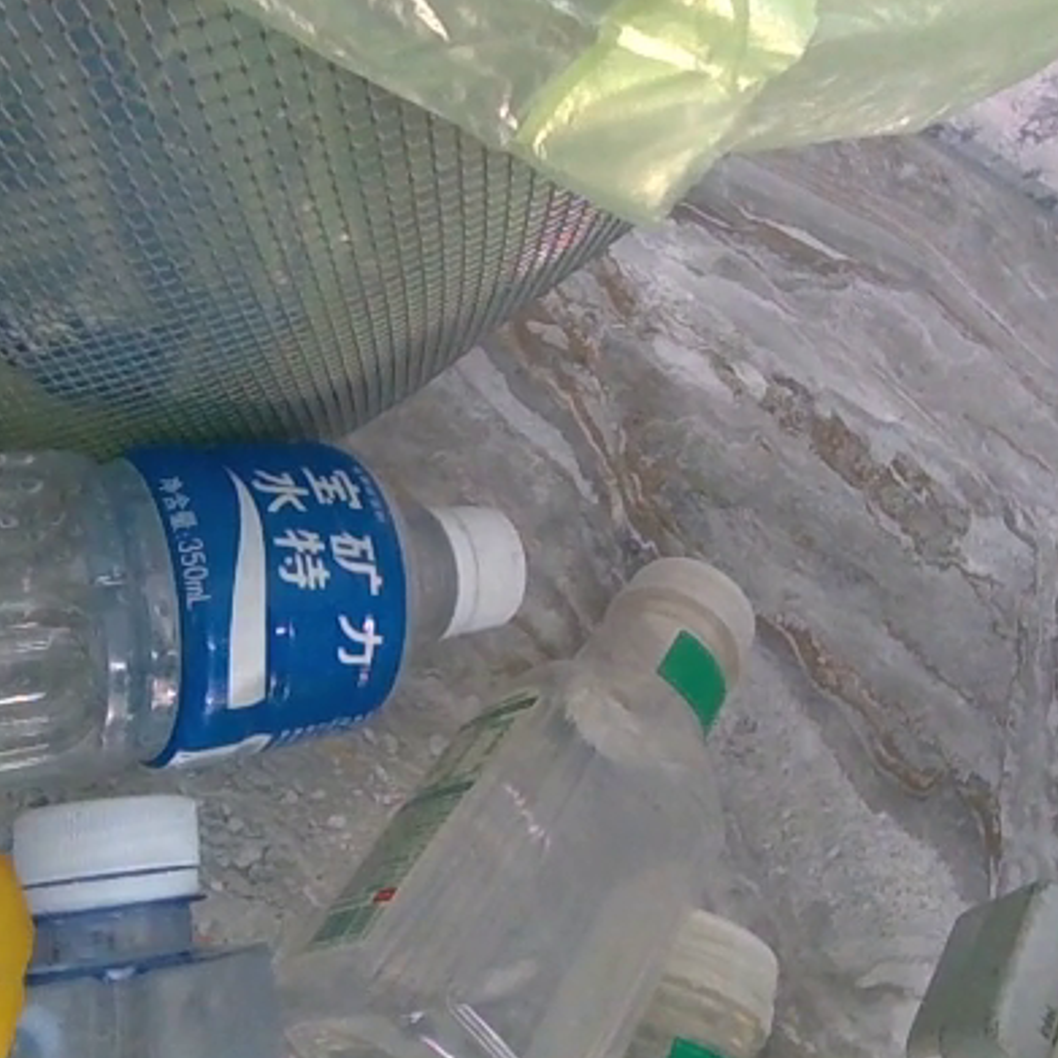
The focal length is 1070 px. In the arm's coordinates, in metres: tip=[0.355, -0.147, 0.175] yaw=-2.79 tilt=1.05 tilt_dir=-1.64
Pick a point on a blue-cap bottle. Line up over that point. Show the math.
Blue-cap bottle: at (101, 997)
Where the gripper would land: (155, 969)
Error right in the image ≈ -0.007 m
Error up in the image ≈ -0.004 m
Image right, in the arm's axes = (cos(yaw), sin(yaw)) = (cos(-2.79), sin(-2.79)) = (-0.939, -0.344)
Image up, in the arm's axes = (-sin(yaw), cos(yaw)) = (0.344, -0.939)
Move = error right × image right + error up × image up = -0.007 × (-0.939, -0.344) + (-0.004) × (0.344, -0.939) = (0.005, 0.006) m
Target = tip + move = (0.355, -0.147) + (0.005, 0.006) = (0.360, -0.141) m
Distance to move = √(0.005² + 0.006²) = 0.008 m
Lined up to begin with (within 0.02 m)? 0.008 < 0.02, so yes
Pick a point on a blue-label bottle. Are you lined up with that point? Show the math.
Blue-label bottle: at (190, 629)
Where the gripper would land: (155, 969)
Error right in the image ≈ -0.007 m (measured in the arm's xy plane; from this camera angle, the point appears right of the landing spot)
Error up in the image ≈ 0.054 m
Image right, in the arm's axes = (cos(yaw), sin(yaw)) = (cos(-2.79), sin(-2.79)) = (-0.939, -0.344)
Image up, in the arm's axes = (-sin(yaw), cos(yaw)) = (0.344, -0.939)
Move = error right × image right + error up × image up = -0.007 × (-0.939, -0.344) + 0.054 × (0.344, -0.939) = (0.025, -0.048) m
Target = tip + move = (0.355, -0.147) + (0.025, -0.048) = (0.380, -0.195) m
Distance to move = √(0.025² + (-0.048)²) = 0.054 m
Lined up (within 0.02 m)? 0.054 ≥ 0.02, so no
